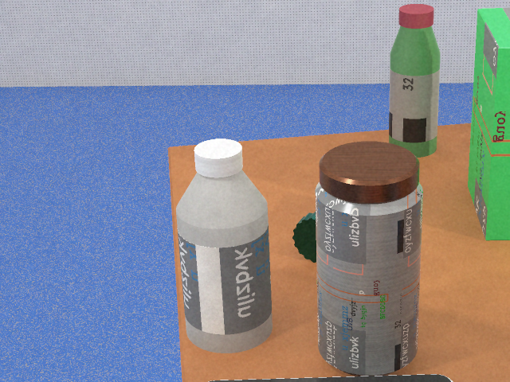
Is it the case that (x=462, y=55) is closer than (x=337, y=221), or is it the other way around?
(x=337, y=221)

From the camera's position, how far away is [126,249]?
2.45m

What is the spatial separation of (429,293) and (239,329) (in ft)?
0.49

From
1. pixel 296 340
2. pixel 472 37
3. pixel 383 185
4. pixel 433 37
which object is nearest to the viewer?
pixel 383 185

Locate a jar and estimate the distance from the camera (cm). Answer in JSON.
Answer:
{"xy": [368, 257], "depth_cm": 61.3}

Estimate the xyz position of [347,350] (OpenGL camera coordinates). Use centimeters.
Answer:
(5.7, -9.9, -64.8)

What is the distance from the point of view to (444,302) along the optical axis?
0.73 meters

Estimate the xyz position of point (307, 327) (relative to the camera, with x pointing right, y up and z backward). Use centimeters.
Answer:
(3.6, -9.3, -71.2)

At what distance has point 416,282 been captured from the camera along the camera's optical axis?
25.19 inches

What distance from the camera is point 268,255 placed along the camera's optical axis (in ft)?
2.23

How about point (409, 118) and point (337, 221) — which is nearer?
point (337, 221)

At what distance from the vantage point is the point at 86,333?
2.15 m

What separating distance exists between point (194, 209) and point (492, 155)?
248 millimetres

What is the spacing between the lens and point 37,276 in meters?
2.36

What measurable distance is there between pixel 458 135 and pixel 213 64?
7.934 ft

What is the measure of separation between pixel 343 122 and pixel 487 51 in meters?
2.29

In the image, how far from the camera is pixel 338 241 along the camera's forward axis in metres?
0.62

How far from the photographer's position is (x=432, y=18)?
2.953ft
